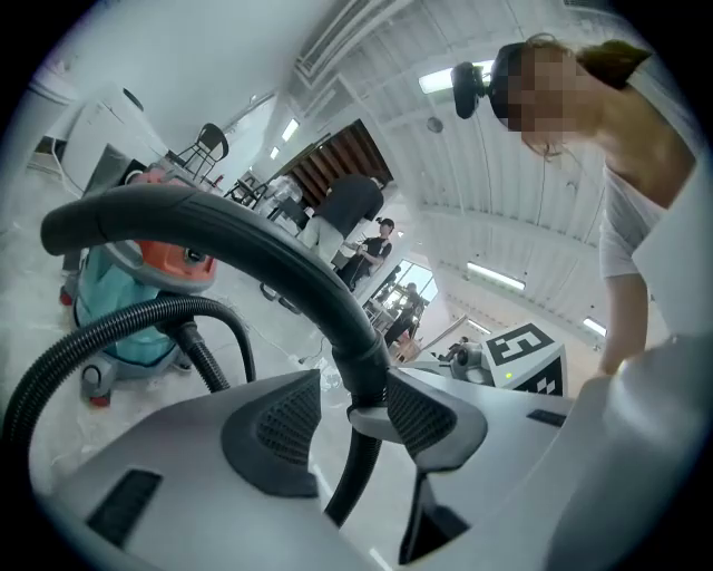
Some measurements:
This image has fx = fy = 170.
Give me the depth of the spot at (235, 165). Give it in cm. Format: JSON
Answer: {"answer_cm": 378.3}
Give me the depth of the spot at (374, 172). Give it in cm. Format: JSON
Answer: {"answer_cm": 293.7}
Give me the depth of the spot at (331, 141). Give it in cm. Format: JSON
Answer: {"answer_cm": 248.0}
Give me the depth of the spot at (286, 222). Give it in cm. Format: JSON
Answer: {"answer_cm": 246.9}
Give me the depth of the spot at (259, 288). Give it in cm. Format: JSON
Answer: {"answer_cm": 153.6}
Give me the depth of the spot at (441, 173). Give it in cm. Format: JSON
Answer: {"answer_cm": 221.5}
